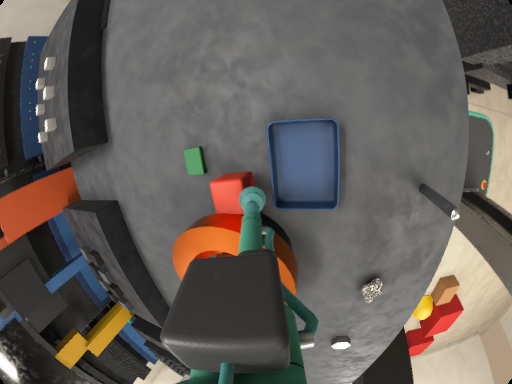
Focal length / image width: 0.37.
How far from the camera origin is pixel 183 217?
356mm

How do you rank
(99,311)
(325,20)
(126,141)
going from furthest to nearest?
(99,311) → (126,141) → (325,20)

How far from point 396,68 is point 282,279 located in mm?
325

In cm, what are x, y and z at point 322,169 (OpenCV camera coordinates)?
(9.0, -3.1, 24.7)

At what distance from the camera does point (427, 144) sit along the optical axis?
19.0 cm

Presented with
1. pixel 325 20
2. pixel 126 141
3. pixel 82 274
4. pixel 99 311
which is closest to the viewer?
pixel 325 20

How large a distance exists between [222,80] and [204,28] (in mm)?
105

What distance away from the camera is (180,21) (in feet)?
0.711

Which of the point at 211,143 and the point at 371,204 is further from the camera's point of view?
the point at 211,143

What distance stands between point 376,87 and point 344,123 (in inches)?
2.80

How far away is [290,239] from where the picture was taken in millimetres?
306

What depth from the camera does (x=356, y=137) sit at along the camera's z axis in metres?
0.223

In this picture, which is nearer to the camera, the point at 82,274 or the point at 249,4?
the point at 249,4

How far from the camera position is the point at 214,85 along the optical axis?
249 mm

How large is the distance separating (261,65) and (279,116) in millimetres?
78

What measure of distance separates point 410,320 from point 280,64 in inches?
91.77

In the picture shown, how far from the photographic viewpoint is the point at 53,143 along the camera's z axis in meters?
0.299

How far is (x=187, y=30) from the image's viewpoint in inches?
8.73

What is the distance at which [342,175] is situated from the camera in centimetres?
24.6

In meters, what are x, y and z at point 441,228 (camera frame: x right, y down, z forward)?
(0.326, 0.064, 0.218)

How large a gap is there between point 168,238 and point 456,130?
1.933 feet

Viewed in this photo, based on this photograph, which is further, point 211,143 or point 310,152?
point 211,143

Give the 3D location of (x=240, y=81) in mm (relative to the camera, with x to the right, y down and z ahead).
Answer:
(-22, -156, 238)
